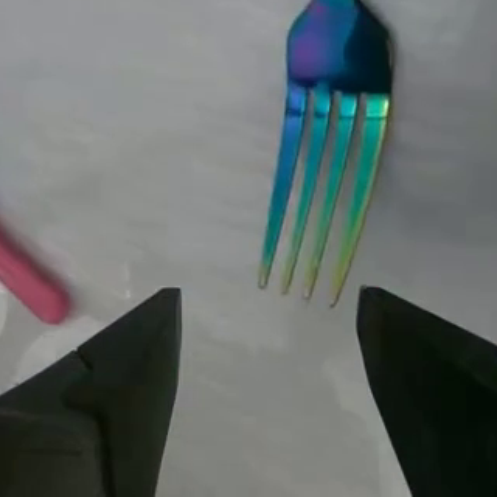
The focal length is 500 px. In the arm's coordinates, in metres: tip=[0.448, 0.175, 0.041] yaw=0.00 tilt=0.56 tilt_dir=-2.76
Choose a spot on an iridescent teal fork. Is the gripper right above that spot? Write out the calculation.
Iridescent teal fork: pixel (339, 61)
Where the gripper would land: (325, 228)
Offset right in the image ≈ -0.001 m
Offset up in the image ≈ 0.045 m
Image right, in the arm's axes = (cos(yaw), sin(yaw)) = (cos(0.00), sin(0.00)) = (1.000, 0.000)
Image up, in the arm's axes = (-sin(yaw), cos(yaw)) = (0.000, 1.000)
Move = offset right × image right + offset up × image up = -0.001 × (1.000, 0.000) + 0.045 × (0.000, 1.000) = (-0.001, 0.045) m
Goal = tip + move = (0.448, 0.175) + (-0.001, 0.045) = (0.447, 0.220) m
Distance to move = √((-0.001)² + 0.045²) = 0.045 m
Lined up (within 0.02 m)? 0.045 ≥ 0.02, so no
